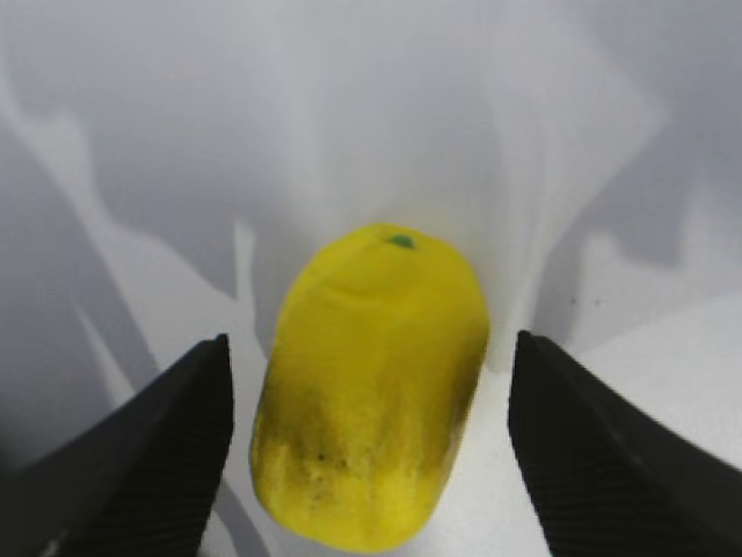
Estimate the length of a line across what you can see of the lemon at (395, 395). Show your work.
Physical size: about 4.0 cm
Opposite edges: (272, 357), (466, 417)
Size in pixels = sqrt((466 - 272)^2 + (417 - 357)^2) = 203 px
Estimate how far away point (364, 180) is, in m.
0.143
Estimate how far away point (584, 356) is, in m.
0.136
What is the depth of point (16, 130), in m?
0.171
